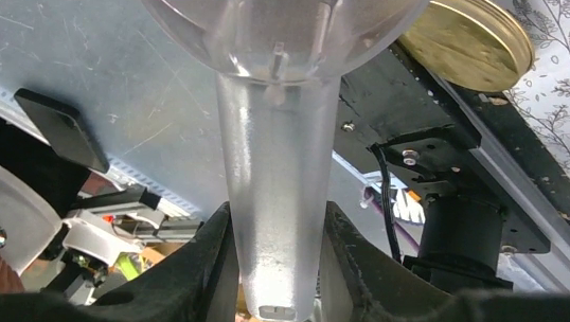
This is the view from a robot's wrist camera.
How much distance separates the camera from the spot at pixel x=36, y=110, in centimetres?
53.5

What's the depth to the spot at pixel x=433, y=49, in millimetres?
266

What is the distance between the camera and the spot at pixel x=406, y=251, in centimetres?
52.5

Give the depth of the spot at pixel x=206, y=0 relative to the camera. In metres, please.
0.073

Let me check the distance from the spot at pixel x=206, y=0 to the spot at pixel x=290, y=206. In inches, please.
2.0

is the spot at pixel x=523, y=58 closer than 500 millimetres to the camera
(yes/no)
yes

